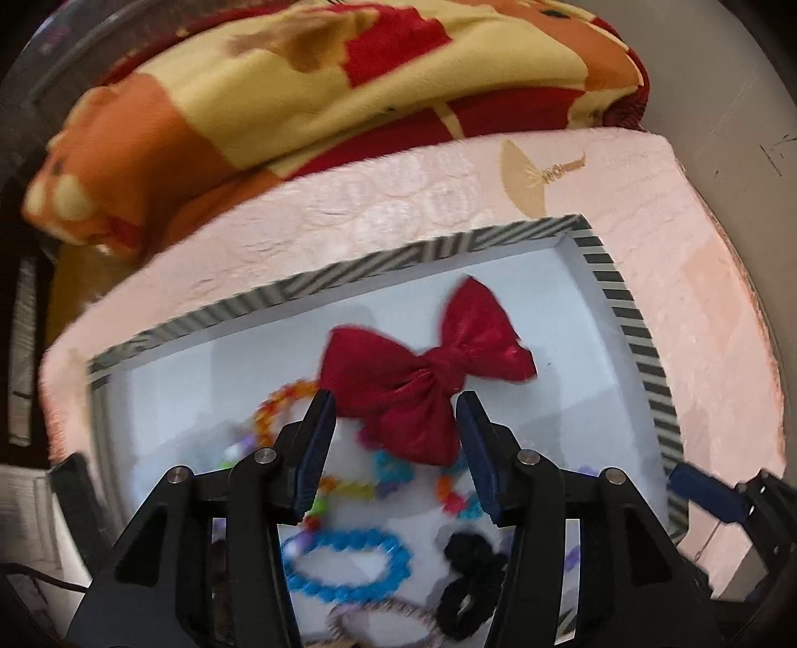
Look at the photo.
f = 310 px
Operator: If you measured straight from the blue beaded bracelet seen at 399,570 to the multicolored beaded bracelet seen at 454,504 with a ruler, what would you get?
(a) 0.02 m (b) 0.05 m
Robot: (b) 0.05 m
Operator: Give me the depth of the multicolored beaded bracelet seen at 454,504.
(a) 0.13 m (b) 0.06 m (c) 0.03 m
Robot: (a) 0.13 m
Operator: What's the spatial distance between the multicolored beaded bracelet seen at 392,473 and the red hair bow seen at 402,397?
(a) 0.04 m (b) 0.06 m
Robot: (a) 0.04 m
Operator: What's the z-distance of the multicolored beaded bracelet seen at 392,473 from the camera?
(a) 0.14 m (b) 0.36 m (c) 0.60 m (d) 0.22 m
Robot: (a) 0.14 m
